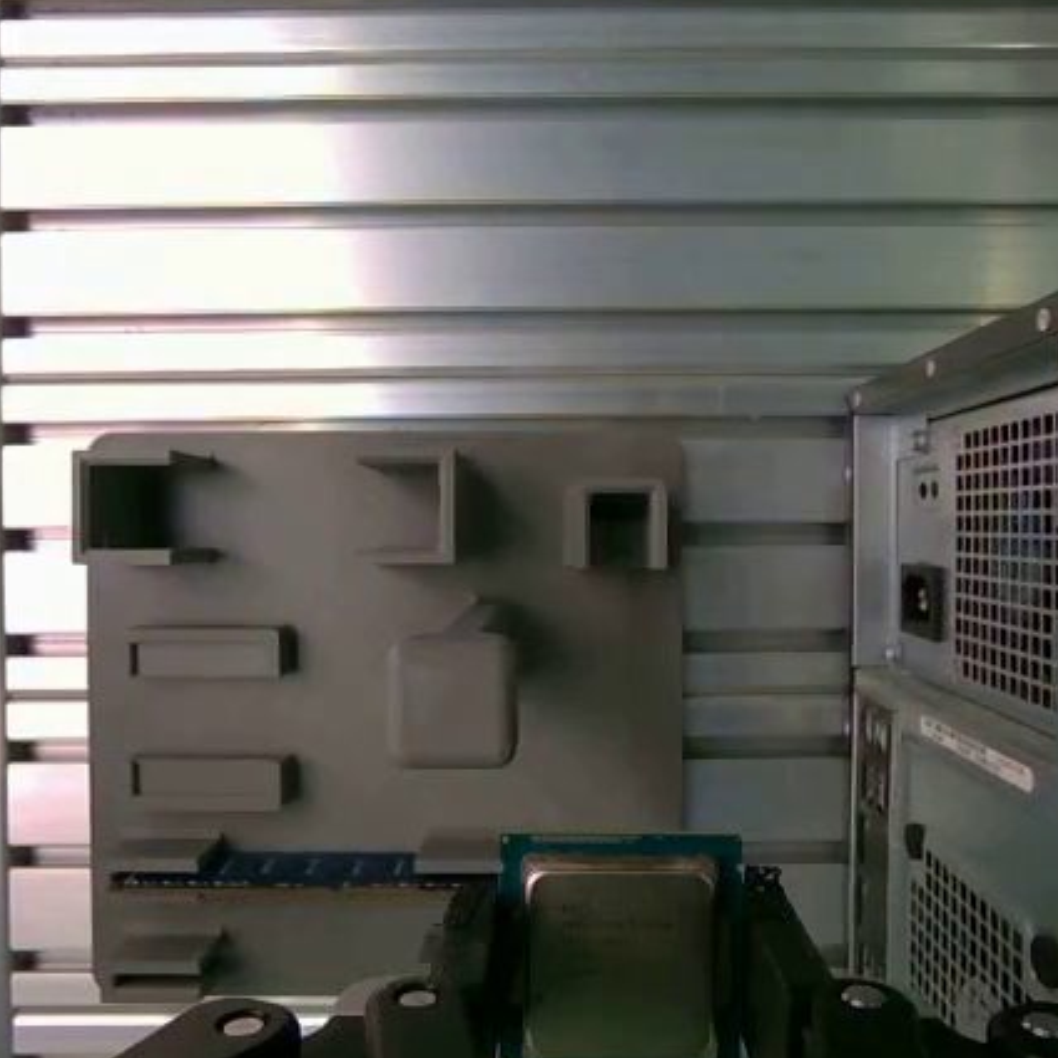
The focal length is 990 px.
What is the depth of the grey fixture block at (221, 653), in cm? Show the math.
Real size ≈ 5.9 cm
Opposite edges: (130, 653), (294, 653)
Apparent size = 294 - 130 = 164 px
Distance = focal length · real size / apparent size = 990 · 5.9 / 164 = 35.6 cm
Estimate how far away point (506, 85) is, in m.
0.367
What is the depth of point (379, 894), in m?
0.359
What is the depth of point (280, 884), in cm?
33.8
